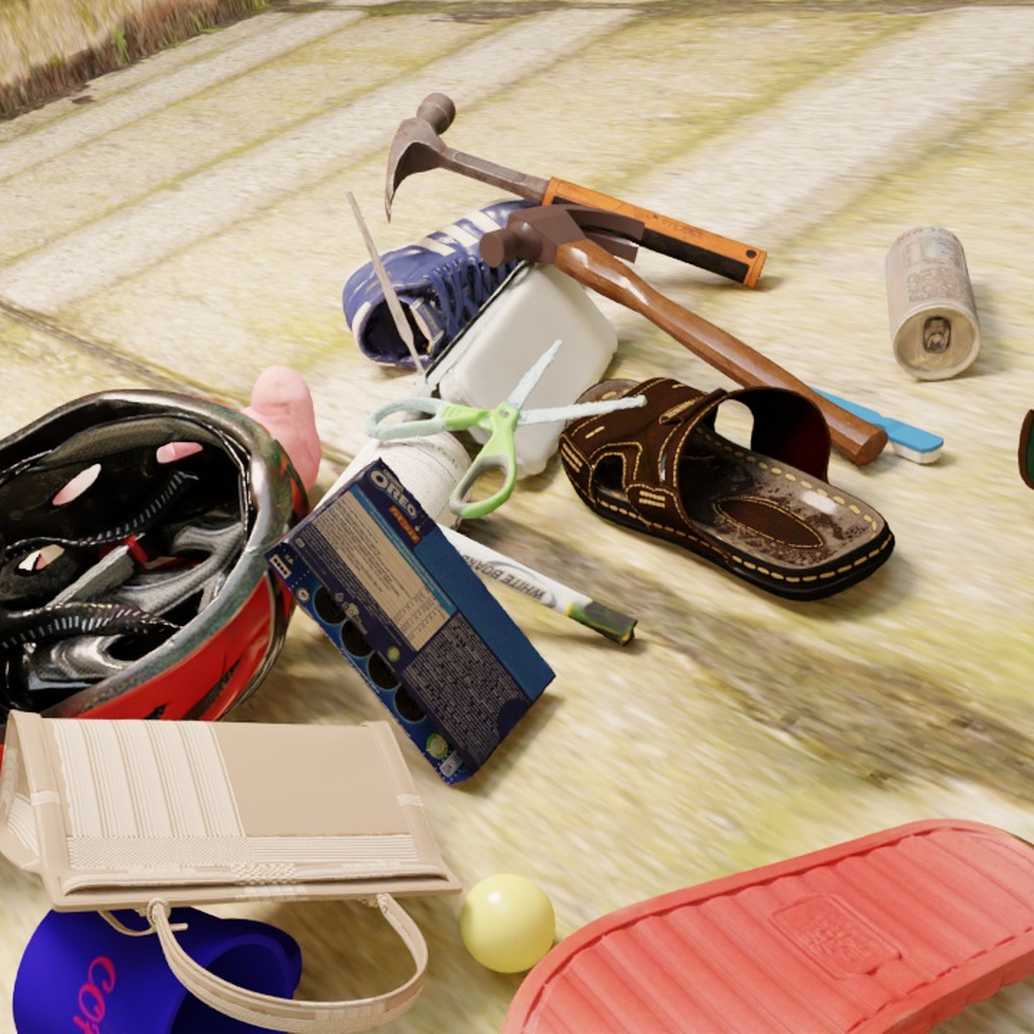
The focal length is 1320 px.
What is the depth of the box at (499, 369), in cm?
95.7
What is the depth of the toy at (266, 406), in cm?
88.9
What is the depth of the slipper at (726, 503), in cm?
77.8
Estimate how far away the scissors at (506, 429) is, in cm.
80.1
